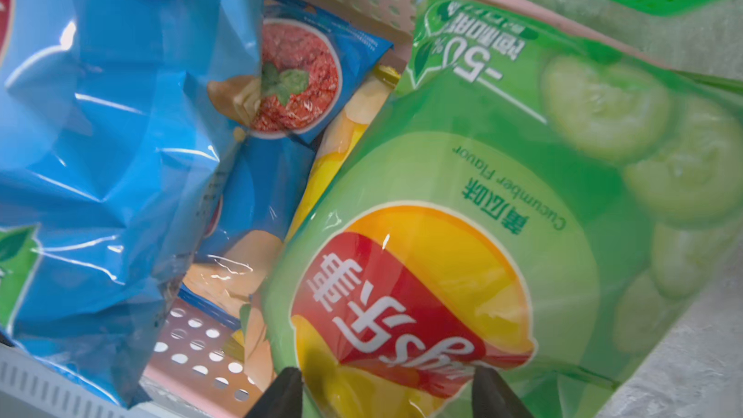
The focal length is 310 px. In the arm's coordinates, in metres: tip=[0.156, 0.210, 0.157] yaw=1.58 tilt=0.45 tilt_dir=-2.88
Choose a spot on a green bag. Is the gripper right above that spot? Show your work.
Green bag: at (507, 180)
Spot straight below the gripper: (390, 376)
Gap right in the image: about 0.036 m
Gap up in the image: about 0.057 m
Image right, in the arm's axes = (cos(yaw), sin(yaw)) = (cos(1.58), sin(1.58)) = (-0.009, 1.000)
Image up, in the arm's axes = (-sin(yaw), cos(yaw)) = (-1.000, -0.009)
Move = gap right * image right + gap up * image up = 0.036 * (-0.009, 1.000) + 0.057 * (-1.000, -0.009) = (-0.057, 0.035) m
Target = tip + move = (0.156, 0.210) + (-0.057, 0.035) = (0.099, 0.245) m
Distance to move = sqrt((-0.057)^2 + 0.035^2) = 0.067 m
Lined up (within 0.02 m)? 0.067 >= 0.02, so no
